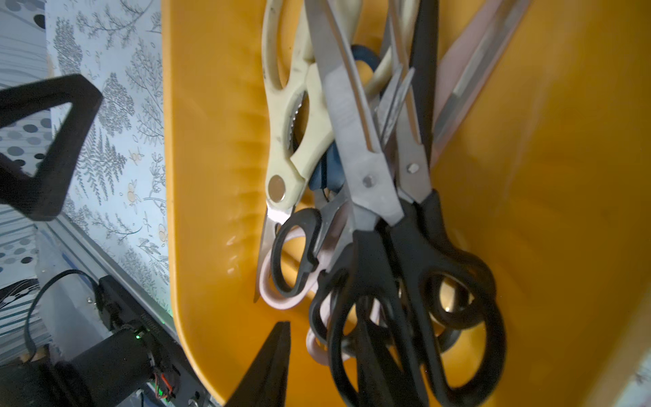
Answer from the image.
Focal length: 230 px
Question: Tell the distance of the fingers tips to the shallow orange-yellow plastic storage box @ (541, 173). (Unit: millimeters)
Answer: 108

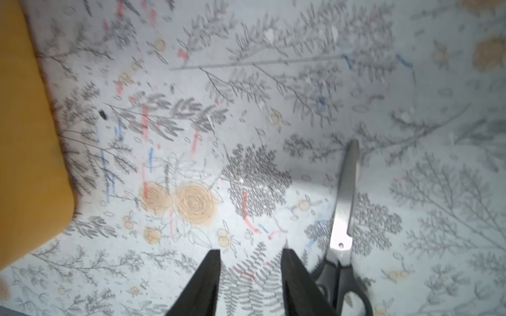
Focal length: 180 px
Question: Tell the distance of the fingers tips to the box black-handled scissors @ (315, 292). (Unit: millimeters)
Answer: 38

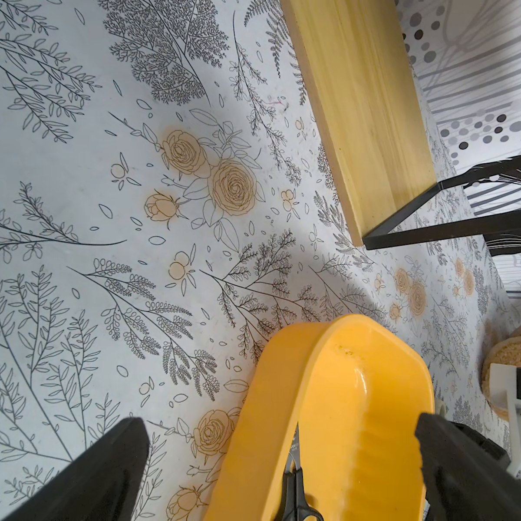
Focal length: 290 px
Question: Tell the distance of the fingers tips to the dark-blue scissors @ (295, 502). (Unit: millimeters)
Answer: 171

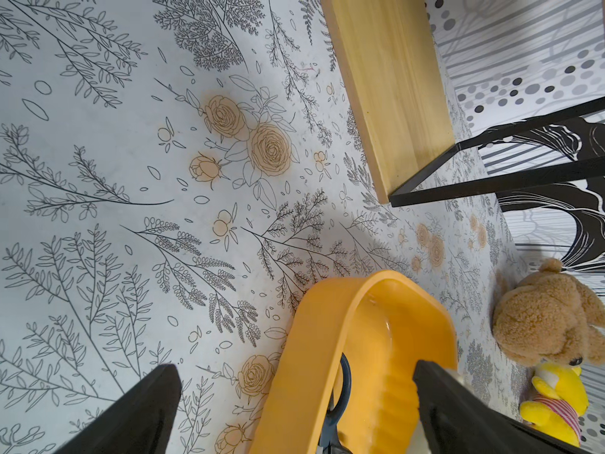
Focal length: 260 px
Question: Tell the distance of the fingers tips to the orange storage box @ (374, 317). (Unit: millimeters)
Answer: 192

